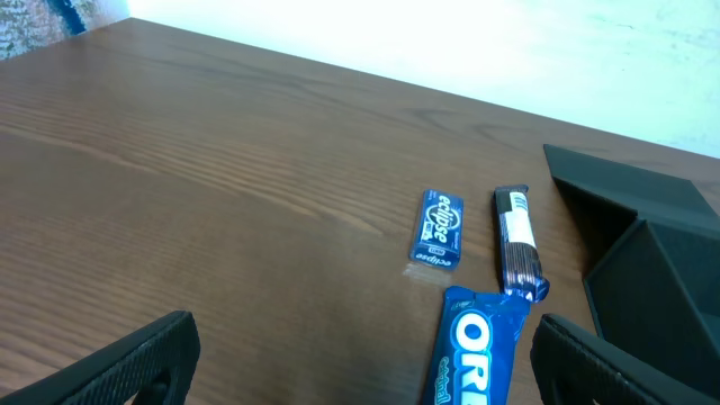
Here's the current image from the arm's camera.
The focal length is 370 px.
Q1. Which way is the blue packet near (484, 316) from the fingertips, left or right, and how far? Give it in mm.
A1. right 78

Q2. What is the forward (approach-axis) distance from the jaw tips to the blue packet near (484, 316)? Give it in mm. Just the number.
A2. 108

